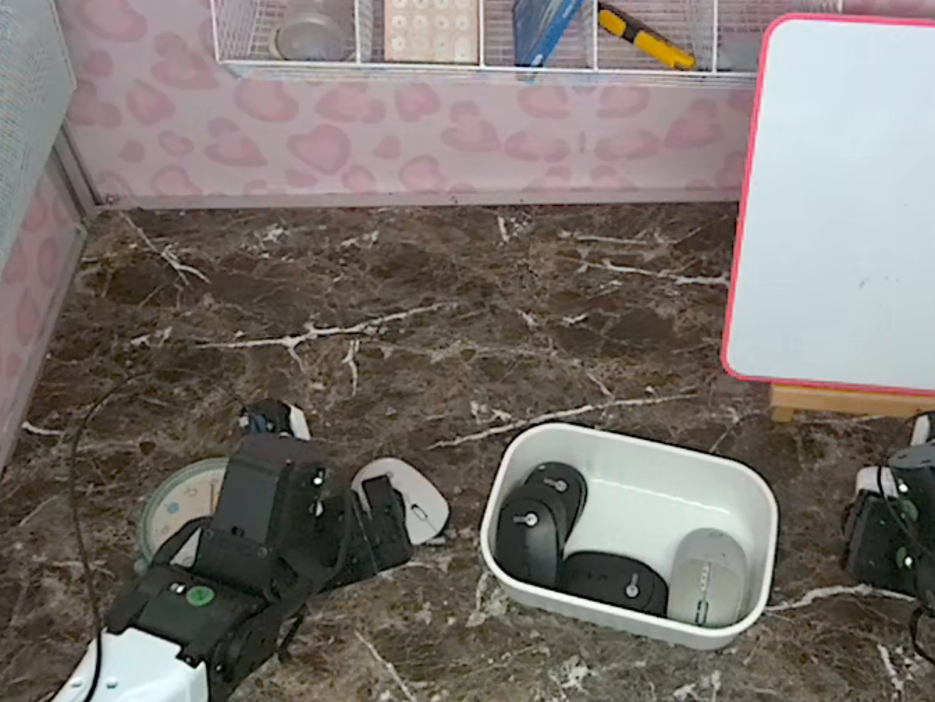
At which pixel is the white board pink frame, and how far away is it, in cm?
(905, 208), 92.7 cm
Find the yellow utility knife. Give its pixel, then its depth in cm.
(656, 46), 99.8 cm
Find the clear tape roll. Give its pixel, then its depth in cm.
(304, 38), 99.2 cm
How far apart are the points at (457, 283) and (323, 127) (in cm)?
24.1
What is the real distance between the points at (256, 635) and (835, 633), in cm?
52.6
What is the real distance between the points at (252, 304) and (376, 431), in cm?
22.4
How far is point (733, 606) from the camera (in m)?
0.878
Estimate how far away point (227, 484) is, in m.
0.642
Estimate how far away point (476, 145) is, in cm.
121.4
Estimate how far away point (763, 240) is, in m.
0.939
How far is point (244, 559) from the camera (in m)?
0.637
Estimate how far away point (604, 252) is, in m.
1.181
